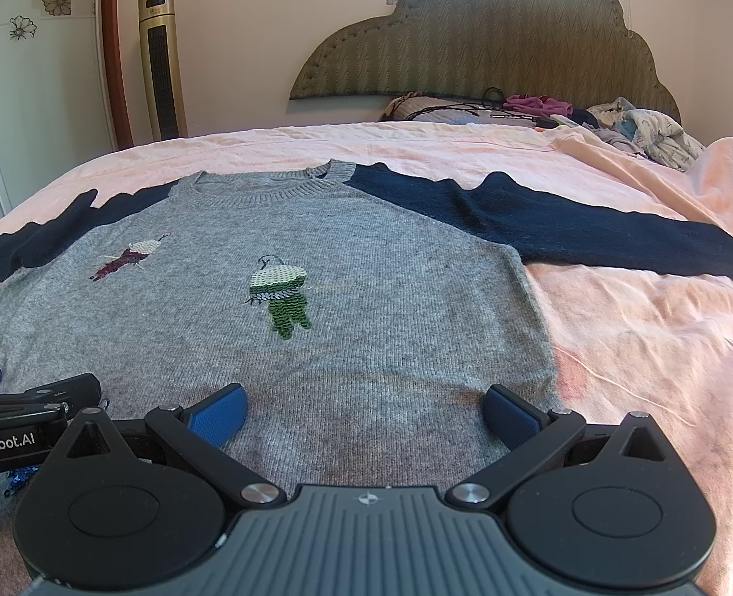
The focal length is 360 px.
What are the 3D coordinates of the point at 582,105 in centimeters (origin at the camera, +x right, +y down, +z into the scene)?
(96.1, -86.6, 122.0)

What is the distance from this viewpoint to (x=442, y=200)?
287mm

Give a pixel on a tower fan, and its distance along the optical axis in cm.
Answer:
[162, 64], 85.0 cm

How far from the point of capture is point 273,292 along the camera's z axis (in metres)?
0.20

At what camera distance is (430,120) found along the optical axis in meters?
0.87

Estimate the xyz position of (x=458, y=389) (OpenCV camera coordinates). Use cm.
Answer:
(3.8, 3.7, 14.2)

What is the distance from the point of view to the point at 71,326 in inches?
6.62

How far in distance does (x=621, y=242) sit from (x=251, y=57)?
4.378 feet

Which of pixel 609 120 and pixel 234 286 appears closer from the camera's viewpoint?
pixel 234 286

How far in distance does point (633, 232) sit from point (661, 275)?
0.06 metres

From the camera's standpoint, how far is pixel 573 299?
0.608 ft

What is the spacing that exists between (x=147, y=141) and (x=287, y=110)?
610 millimetres

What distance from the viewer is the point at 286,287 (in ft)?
0.65

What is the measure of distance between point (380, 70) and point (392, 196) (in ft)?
3.68

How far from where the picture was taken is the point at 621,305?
0.589 ft

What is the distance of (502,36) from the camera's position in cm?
105.1

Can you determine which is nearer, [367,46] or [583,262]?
[583,262]
